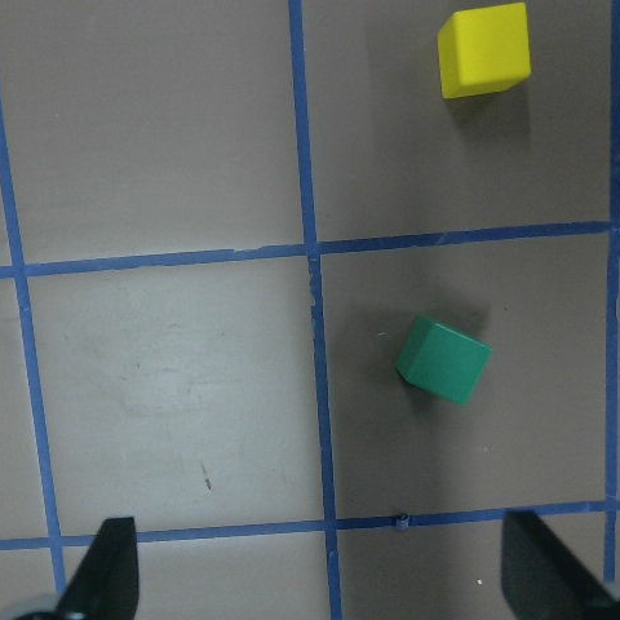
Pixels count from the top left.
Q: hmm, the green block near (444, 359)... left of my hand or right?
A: right
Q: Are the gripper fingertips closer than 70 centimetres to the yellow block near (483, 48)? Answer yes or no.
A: yes
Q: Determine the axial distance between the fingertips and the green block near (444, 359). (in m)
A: 0.286
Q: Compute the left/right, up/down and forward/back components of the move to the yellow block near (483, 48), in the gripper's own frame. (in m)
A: right: 0.134; up: 0.210; forward: 0.280
